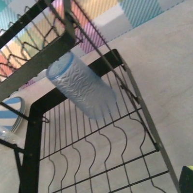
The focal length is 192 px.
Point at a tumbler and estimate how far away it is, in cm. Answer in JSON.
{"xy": [82, 90], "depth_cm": 36.0}
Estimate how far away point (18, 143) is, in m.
0.590
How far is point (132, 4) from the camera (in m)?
0.514
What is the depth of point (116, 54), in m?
0.420
